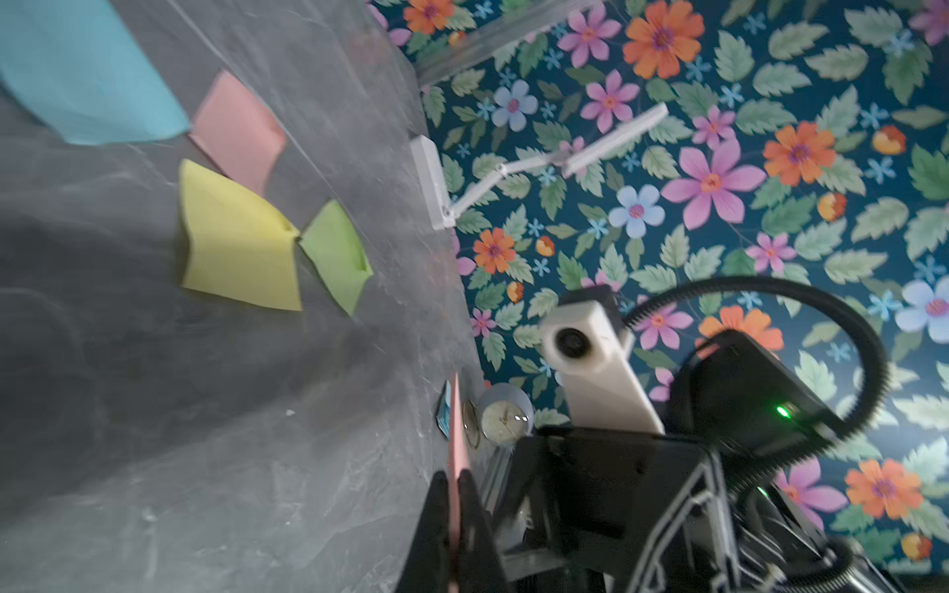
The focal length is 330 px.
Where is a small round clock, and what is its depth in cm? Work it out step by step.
Location: (505, 410)
Edge pixels: (479, 414), (533, 414)
Span in the image = 533 - 479 = 54 px
True span ≈ 8.0 cm
Distance from the camera = focal length · true span / span in the image = 330 · 8.0 / 54 = 48.9 cm
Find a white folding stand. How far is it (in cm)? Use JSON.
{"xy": [443, 211], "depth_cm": 55.3}
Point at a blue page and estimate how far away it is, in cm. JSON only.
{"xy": [77, 70], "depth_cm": 14.9}
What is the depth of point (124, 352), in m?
0.146
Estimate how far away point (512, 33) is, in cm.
63.0
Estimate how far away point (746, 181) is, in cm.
55.1
